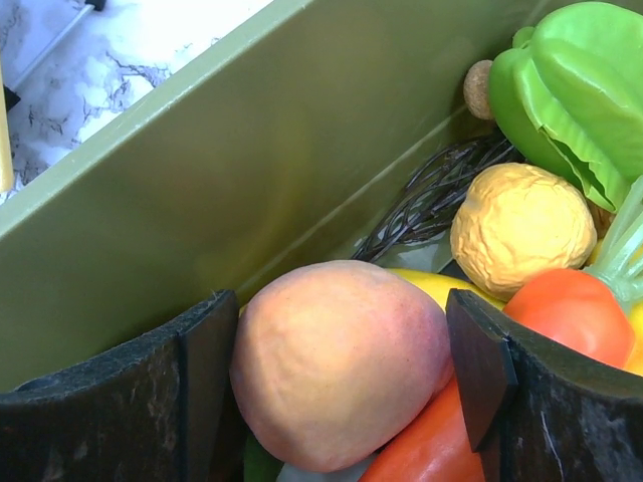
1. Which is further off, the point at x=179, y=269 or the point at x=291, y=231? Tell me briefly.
The point at x=291, y=231 is further.
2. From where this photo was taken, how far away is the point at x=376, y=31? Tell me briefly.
The camera is 12.5 centimetres from the point at x=376, y=31.
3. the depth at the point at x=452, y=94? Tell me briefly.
18.4 centimetres or so.
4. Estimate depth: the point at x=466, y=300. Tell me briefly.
It's about 12.4 centimetres away.
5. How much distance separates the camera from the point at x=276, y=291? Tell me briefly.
Around 13.8 centimetres.
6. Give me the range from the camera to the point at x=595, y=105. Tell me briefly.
Approximately 14.0 centimetres.
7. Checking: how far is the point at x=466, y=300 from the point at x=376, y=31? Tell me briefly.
My estimate is 8.2 centimetres.
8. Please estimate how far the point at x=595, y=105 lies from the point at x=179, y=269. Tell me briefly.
15.2 centimetres or so.
